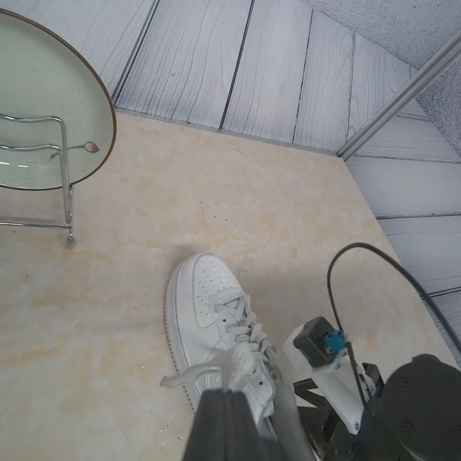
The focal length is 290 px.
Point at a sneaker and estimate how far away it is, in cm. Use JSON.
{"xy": [220, 348], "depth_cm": 31.2}
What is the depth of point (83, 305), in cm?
33.3
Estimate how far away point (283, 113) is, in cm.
67.5
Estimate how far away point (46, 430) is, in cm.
26.8
